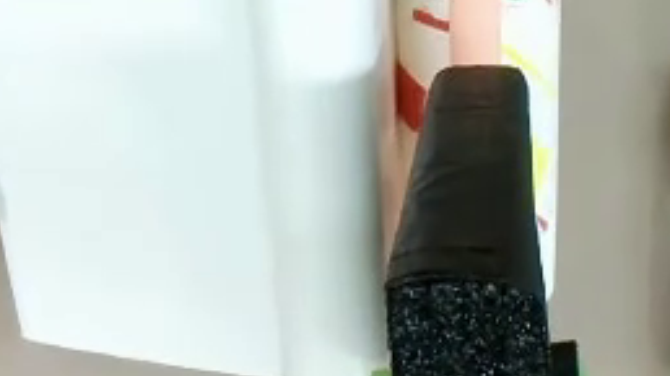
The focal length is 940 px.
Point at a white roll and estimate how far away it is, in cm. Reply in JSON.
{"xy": [320, 9], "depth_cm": 18.0}
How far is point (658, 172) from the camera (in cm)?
37.9
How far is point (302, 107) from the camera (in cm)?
18.6
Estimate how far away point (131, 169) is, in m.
0.221
